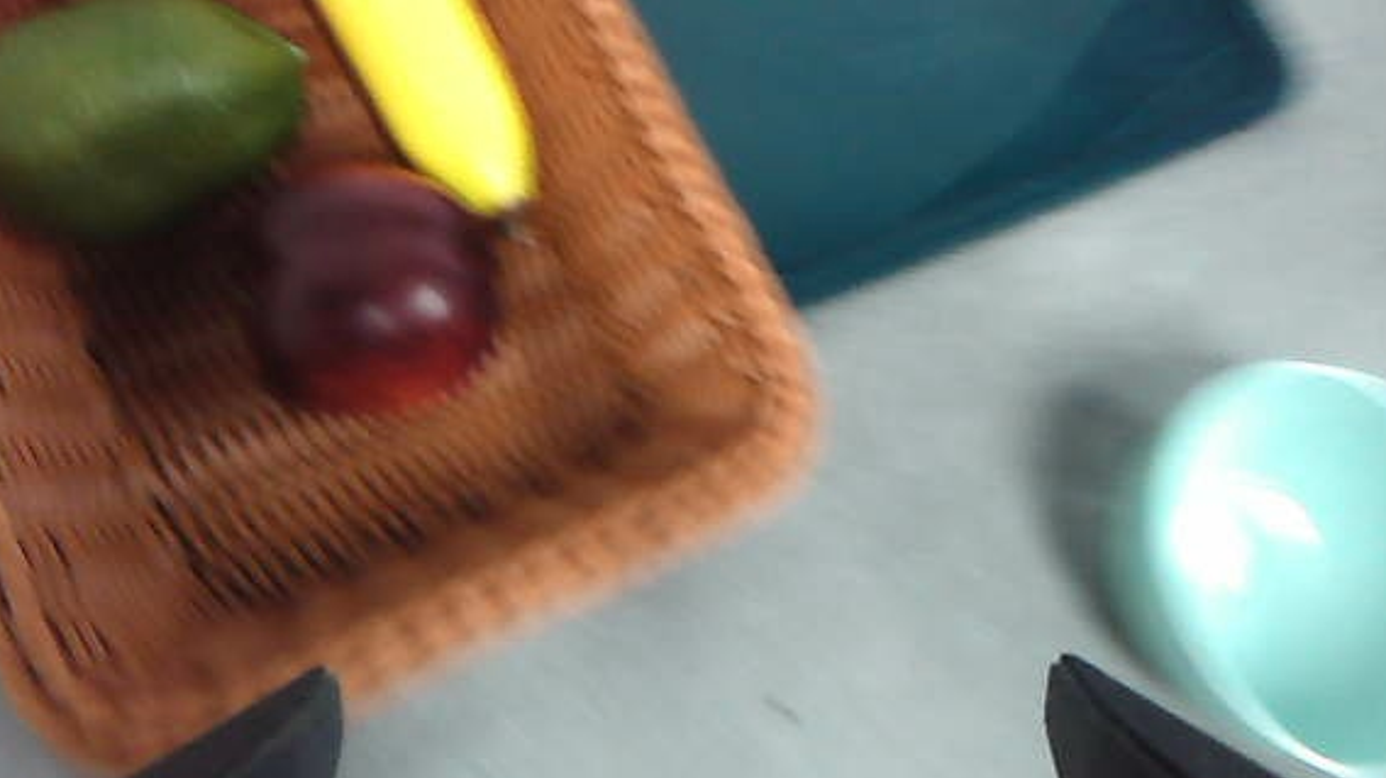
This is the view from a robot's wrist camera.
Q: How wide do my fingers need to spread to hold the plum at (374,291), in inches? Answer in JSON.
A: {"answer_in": 2.2}
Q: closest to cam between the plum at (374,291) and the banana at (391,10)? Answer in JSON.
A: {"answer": "plum"}
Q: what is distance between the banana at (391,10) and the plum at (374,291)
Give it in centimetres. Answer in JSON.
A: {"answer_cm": 9.2}
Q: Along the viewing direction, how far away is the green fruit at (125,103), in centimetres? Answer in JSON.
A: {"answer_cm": 27.2}
